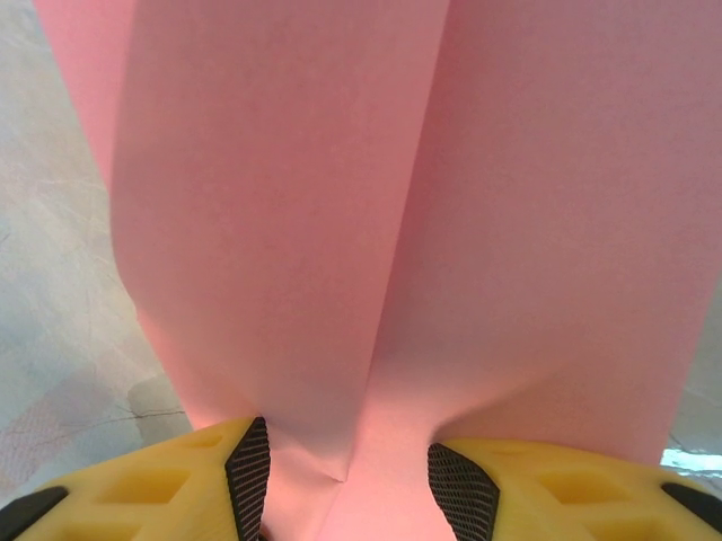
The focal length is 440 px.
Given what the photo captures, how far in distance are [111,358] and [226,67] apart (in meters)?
0.07

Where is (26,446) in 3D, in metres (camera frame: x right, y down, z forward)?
(-0.095, 0.051, 0.127)

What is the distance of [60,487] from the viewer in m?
0.06

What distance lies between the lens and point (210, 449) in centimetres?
7.5

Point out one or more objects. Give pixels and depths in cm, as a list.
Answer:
- paper (339, 225): 6.6 cm

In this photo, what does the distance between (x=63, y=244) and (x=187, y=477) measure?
47mm

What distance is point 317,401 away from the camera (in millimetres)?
83

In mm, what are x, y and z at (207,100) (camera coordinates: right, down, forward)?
(-21, -24, 61)

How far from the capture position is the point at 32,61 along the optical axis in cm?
6.3

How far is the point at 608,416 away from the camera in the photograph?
0.07m

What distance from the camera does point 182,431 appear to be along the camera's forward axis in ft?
0.32

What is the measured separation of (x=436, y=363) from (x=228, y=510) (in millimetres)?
39

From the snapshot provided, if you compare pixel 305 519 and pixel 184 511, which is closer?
pixel 184 511

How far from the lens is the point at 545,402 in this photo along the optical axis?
68mm

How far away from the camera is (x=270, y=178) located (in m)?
0.07

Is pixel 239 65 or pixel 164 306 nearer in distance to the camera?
pixel 239 65

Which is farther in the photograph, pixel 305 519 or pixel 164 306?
pixel 305 519

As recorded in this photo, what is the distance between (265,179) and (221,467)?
0.147 feet
